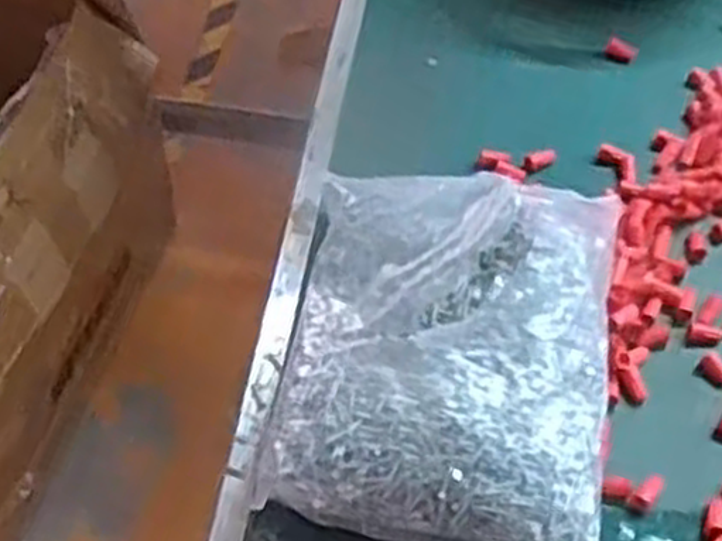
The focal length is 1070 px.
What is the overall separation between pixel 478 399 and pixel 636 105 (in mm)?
329

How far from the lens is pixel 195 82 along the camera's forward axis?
1908 millimetres

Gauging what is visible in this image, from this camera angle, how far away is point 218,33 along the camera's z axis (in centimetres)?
205.1

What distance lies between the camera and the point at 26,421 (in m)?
1.300

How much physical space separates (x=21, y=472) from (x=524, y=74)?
82.8 cm

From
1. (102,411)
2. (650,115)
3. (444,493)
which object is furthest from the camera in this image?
(102,411)

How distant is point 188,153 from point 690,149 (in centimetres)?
118.0

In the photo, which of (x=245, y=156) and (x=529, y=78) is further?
(x=245, y=156)

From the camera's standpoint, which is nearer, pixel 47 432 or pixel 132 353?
pixel 47 432

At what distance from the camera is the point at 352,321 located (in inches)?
26.62

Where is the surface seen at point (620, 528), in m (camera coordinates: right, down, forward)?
(0.153, 0.154, 0.634)

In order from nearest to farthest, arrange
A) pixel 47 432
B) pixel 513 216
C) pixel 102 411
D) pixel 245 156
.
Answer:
pixel 513 216
pixel 47 432
pixel 102 411
pixel 245 156

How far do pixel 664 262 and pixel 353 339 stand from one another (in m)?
0.227

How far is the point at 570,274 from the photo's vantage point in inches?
26.91

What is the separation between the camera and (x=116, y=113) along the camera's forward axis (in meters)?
1.380

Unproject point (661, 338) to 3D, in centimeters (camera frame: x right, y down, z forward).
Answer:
(19.5, 4.5, 71.1)

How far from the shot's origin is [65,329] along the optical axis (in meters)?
1.338

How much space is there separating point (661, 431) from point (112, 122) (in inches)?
35.59

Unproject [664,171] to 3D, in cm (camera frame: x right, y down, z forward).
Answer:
(21.6, -6.9, 79.5)

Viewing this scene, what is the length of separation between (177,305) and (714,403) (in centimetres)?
117.9

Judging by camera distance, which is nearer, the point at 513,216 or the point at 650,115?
the point at 513,216

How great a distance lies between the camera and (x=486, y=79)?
86.6cm

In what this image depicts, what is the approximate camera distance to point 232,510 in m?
0.632
